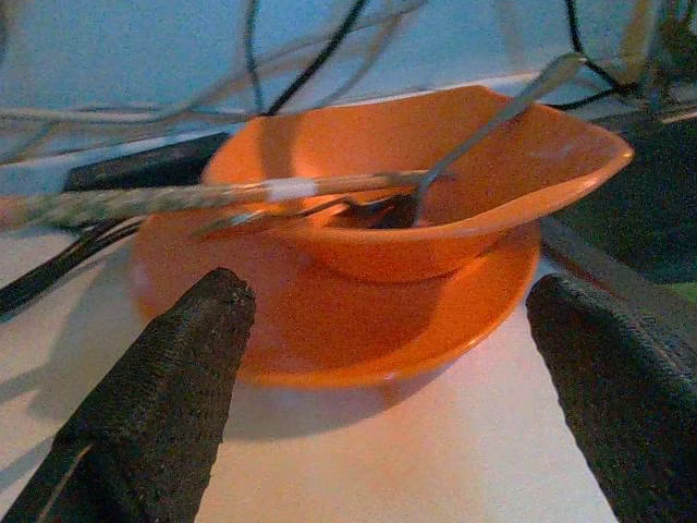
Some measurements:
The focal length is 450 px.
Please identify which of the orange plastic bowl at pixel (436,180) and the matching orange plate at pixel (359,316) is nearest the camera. The matching orange plate.
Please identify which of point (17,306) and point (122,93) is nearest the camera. Point (17,306).
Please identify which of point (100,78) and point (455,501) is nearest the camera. Point (455,501).
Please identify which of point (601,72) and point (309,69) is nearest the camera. Point (309,69).
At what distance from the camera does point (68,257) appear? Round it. 10 inches.
